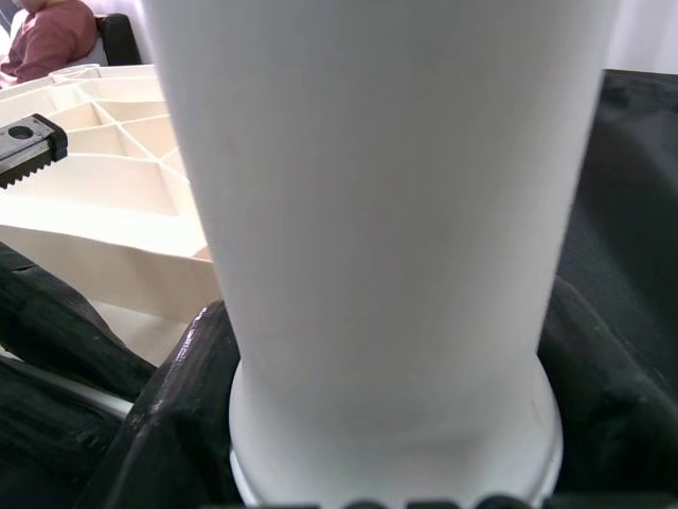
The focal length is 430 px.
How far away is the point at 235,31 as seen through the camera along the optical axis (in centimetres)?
4.7

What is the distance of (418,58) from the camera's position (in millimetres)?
45

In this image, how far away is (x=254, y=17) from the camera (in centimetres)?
4.5

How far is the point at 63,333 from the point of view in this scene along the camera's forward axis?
0.353 ft

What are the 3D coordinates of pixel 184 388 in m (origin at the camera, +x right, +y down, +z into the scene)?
(-0.021, 0.019, 0.060)

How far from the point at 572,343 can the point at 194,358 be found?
5.5 cm

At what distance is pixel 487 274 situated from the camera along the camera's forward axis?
0.060m

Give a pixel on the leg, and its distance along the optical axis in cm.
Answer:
(381, 212), 5.4 cm

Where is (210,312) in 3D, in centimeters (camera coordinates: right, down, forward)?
(-2.2, 1.1, 7.4)

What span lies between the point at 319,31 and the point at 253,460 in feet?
0.181

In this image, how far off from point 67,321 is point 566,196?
11.5 cm

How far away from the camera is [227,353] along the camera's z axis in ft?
0.215

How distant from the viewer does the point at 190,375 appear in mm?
62

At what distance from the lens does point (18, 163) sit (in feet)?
0.401

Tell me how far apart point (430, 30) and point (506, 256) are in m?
0.032
